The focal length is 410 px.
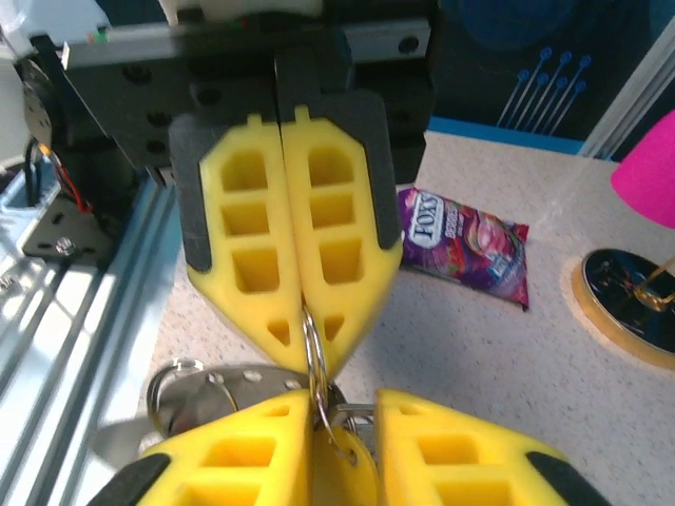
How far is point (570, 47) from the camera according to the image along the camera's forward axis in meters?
0.659

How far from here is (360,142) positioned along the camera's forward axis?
10.2cm

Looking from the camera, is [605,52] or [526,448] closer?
[526,448]

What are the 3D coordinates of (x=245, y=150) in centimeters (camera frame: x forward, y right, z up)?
(10.0, -2.3, 2.6)

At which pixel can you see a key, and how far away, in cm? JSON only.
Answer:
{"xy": [348, 469], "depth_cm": 9.7}

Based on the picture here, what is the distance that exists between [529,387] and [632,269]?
9.30 inches

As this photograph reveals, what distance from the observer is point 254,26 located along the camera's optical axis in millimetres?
111

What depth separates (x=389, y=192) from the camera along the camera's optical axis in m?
0.101

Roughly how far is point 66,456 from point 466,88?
71.8 centimetres

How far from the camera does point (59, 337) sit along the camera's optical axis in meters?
0.309

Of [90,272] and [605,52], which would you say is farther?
[605,52]

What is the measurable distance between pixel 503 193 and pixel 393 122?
49.5cm

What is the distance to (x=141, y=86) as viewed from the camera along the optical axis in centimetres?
10.7

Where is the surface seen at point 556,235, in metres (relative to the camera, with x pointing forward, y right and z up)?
(0.537, 0.284, 0.028)

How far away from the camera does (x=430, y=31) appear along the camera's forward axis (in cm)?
12.0

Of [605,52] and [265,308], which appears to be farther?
[605,52]

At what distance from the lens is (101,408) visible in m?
0.285

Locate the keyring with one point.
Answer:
(314, 332)
